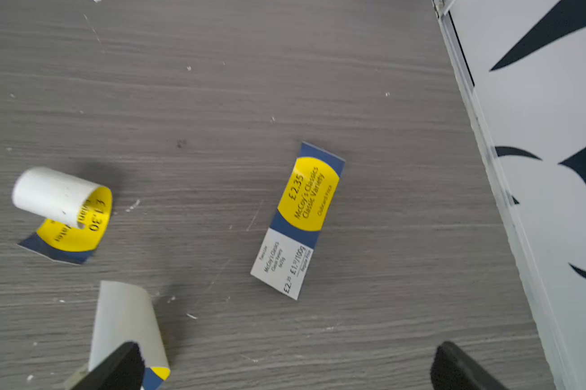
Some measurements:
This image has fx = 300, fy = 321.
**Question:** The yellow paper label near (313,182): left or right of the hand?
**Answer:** Right

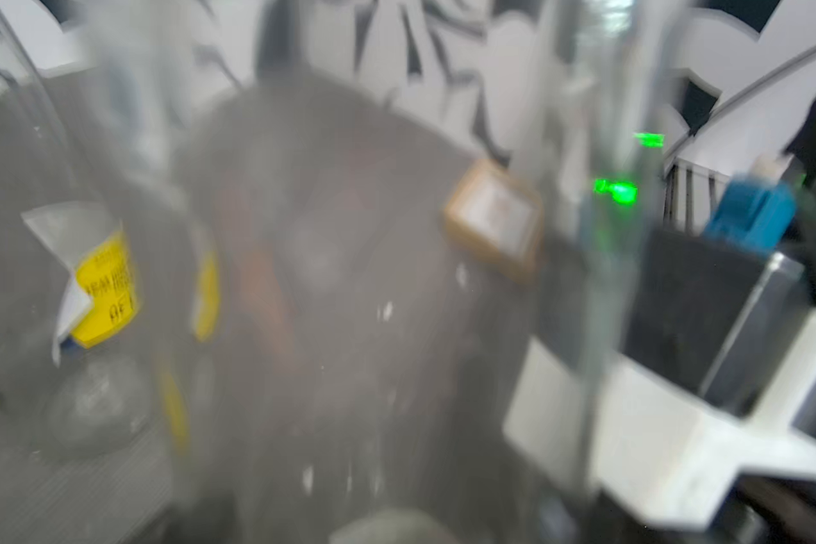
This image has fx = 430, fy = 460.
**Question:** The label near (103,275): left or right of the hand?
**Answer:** Left

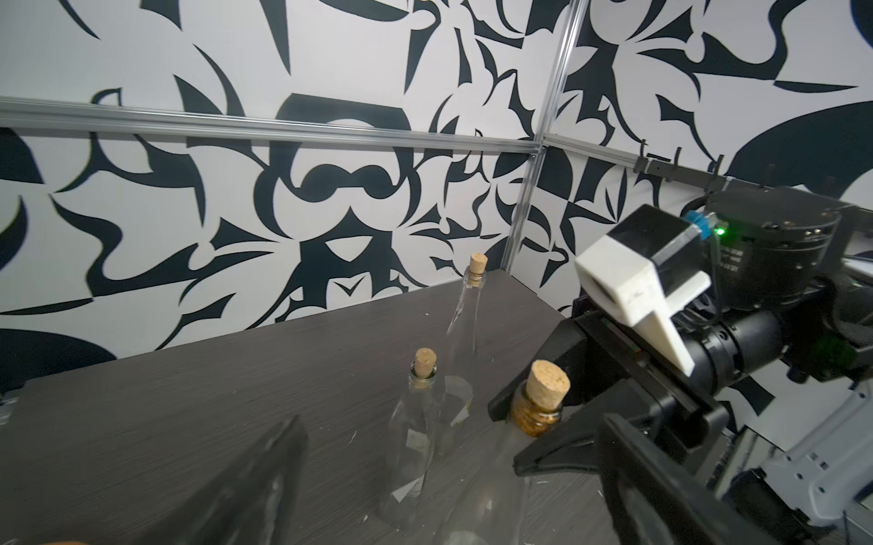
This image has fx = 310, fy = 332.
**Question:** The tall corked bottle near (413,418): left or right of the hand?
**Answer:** Left

